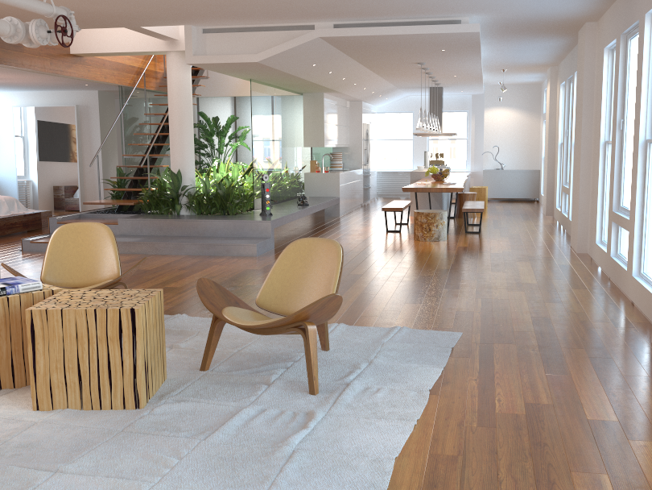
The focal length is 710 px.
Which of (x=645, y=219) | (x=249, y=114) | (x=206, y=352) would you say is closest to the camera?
(x=206, y=352)

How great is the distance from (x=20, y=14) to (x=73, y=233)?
11.9ft

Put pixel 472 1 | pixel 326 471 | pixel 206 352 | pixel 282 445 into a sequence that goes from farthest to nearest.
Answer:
pixel 472 1, pixel 206 352, pixel 282 445, pixel 326 471

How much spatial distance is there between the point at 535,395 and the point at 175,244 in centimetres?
590

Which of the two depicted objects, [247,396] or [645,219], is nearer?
[247,396]

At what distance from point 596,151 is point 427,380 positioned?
199 inches

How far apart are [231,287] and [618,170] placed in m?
3.89

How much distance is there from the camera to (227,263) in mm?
8110

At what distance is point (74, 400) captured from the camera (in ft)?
11.8

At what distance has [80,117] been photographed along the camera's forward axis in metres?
13.7

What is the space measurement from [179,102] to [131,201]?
62.7 inches

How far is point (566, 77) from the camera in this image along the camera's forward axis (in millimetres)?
11268

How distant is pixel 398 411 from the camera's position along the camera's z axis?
3.50m

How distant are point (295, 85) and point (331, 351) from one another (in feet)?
25.0

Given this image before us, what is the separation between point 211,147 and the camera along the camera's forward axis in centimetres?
1349

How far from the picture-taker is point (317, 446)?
3100 mm

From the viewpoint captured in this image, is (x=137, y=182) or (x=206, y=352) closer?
(x=206, y=352)

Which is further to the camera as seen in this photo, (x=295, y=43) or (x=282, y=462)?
(x=295, y=43)

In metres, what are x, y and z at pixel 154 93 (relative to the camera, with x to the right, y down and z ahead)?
(-3.02, -2.66, 12.75)

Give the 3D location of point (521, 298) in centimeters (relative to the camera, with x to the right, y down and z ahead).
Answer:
(167, 46, 604)

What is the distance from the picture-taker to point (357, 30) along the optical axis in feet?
26.3

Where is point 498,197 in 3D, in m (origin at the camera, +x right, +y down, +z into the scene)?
(4.07, -1.11, 16.65)

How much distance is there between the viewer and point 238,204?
980cm
